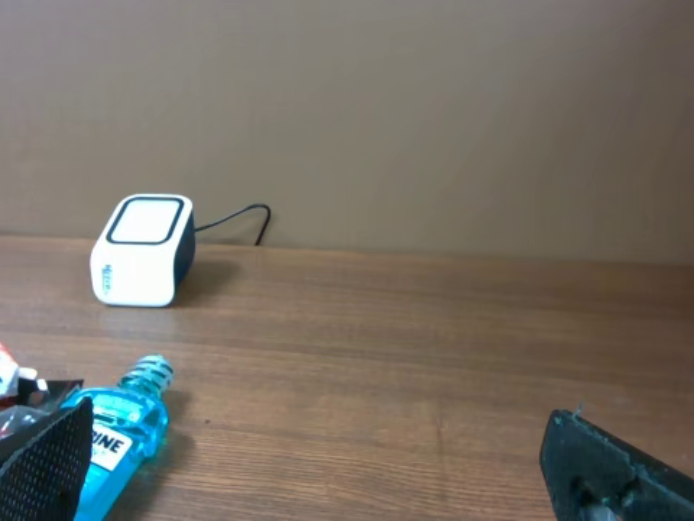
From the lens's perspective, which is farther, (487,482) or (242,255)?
(242,255)

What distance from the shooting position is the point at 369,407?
0.36m

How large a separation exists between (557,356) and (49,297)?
0.52 metres

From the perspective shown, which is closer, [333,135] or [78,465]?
[78,465]

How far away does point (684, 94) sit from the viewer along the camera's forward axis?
536mm

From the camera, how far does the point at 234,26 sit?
20.57 inches

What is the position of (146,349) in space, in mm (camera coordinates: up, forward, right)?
(-81, 415, -182)

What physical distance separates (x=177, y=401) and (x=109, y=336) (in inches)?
4.90

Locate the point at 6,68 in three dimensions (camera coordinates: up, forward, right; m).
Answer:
(0.239, 0.551, -0.423)

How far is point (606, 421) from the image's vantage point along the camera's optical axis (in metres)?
0.36

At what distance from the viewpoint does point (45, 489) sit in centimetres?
7.7

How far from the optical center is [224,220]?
2.058 feet

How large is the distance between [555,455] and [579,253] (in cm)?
59.4

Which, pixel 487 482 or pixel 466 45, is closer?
pixel 487 482

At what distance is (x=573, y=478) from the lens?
8.7 centimetres

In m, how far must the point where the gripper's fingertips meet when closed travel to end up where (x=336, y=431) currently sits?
0.26

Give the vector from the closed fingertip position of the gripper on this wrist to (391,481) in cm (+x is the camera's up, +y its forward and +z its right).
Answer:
(-10.7, 20.9, 3.4)

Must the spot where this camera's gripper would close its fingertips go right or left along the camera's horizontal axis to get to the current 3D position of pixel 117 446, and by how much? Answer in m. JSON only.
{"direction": "left", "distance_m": 0.134}

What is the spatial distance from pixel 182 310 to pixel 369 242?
0.26 metres

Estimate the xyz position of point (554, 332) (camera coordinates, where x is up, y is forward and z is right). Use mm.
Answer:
(-70, 469, 201)

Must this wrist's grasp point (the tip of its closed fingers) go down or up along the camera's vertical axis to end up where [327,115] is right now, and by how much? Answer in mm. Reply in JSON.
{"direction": "up", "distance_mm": 209}

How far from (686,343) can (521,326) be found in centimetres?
14.8

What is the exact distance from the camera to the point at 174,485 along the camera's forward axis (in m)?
0.29

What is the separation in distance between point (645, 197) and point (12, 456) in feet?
2.21

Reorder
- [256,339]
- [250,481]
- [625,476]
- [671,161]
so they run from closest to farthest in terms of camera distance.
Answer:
[625,476] < [250,481] < [256,339] < [671,161]

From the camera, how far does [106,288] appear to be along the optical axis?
18.39 inches

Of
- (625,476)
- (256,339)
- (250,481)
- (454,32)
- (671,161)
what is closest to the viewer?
(625,476)
